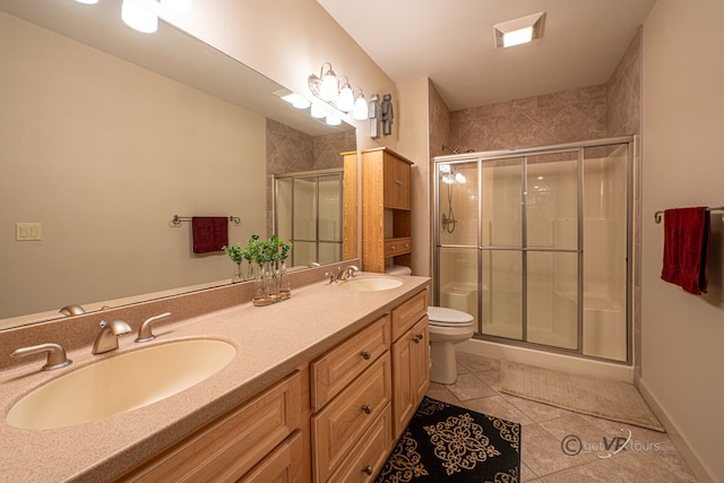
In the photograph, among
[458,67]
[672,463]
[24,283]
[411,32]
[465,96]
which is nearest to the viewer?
[24,283]

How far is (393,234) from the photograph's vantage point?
272 centimetres

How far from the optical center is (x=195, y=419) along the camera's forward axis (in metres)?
0.55

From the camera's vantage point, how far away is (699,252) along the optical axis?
1.26 meters

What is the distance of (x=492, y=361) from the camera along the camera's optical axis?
2.57 meters

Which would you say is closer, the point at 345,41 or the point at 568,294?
the point at 345,41

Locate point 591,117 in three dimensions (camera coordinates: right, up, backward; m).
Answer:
(2.30, 1.25, -2.97)

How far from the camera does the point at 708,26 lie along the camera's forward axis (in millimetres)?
1280

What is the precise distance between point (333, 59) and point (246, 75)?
34.0 inches

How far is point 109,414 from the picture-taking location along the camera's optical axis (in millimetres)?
760

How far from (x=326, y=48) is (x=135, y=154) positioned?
146 centimetres

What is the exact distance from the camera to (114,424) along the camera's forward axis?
521mm

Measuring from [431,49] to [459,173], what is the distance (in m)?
1.11

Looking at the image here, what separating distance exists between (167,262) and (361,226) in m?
1.40

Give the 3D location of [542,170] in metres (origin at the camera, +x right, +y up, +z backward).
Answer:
(1.63, 0.65, -2.68)

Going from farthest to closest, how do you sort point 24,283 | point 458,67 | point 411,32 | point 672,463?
point 458,67
point 411,32
point 672,463
point 24,283

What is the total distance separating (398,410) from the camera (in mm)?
1458

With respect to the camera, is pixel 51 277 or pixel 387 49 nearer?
pixel 51 277

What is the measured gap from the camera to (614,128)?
8.57 feet

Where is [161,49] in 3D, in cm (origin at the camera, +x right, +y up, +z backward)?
(-71, 68, -105)

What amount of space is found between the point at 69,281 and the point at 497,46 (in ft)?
9.43

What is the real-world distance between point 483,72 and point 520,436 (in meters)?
2.82
